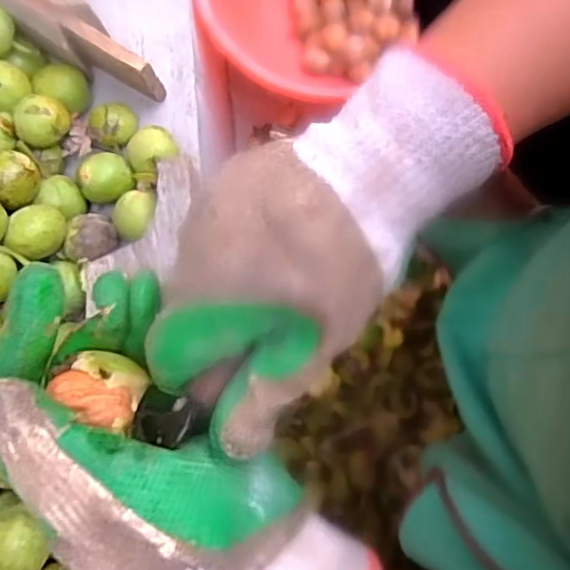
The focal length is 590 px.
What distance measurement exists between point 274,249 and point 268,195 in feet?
0.073

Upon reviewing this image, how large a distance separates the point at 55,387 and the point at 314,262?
4.42 inches

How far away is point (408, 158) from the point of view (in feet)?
0.718

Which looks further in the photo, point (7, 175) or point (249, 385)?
point (7, 175)

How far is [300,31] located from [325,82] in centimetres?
7.3

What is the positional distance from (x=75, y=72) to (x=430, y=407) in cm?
49.2

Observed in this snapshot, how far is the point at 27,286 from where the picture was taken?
25.0cm

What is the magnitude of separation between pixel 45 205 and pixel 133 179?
2.90 inches

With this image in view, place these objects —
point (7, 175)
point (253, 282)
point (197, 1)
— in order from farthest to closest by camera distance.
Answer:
point (197, 1) → point (7, 175) → point (253, 282)

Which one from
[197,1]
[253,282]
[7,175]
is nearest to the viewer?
[253,282]

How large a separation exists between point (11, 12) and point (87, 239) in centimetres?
21.5

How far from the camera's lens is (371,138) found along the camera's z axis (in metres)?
0.224

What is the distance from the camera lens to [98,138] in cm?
52.3

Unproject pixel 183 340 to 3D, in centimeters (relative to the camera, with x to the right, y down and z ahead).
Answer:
(-3.7, 1.9, 22.7)

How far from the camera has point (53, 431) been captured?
220mm

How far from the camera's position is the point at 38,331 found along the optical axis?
9.89 inches

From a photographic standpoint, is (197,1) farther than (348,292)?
Yes

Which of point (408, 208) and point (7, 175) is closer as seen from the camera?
point (408, 208)

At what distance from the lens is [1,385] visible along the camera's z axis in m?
0.225

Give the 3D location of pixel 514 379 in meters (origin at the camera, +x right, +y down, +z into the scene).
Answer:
(0.156, 0.061, 0.399)

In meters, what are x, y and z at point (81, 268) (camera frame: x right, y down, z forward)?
(-0.163, -0.017, 0.493)

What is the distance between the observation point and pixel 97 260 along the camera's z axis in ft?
1.582

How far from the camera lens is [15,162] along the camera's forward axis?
47.1 cm
